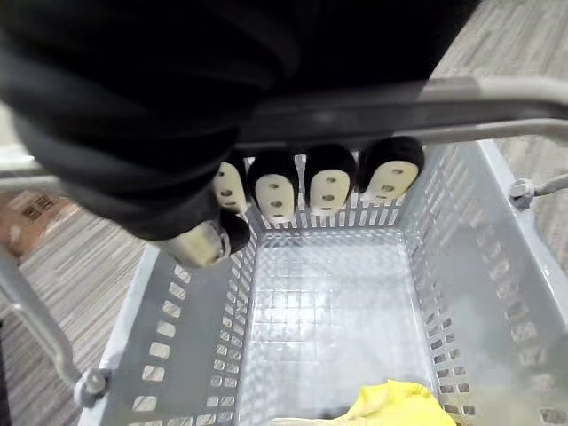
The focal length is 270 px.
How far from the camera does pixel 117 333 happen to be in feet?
0.529

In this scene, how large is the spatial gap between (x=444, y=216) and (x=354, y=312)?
0.161m

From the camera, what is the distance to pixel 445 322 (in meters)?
0.268

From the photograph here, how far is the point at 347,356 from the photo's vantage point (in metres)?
0.319

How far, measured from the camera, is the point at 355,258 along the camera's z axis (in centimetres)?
38.1

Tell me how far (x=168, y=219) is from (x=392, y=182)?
0.068m

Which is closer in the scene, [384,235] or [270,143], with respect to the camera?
[270,143]

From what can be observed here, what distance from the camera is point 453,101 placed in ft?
0.214

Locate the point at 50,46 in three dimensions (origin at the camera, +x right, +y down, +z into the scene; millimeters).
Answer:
(-33, -26, 38)

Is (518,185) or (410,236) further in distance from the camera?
(410,236)

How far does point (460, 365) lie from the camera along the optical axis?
24.0 centimetres

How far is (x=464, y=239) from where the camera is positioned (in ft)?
0.730

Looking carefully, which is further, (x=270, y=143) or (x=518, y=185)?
(x=518, y=185)

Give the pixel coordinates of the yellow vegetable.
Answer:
(390, 404)

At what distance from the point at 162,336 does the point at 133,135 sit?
0.188 m

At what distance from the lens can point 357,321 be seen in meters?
0.339

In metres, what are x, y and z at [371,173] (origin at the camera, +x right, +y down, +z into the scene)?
(0.029, -0.015, 0.082)

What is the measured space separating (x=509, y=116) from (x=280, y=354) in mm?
328
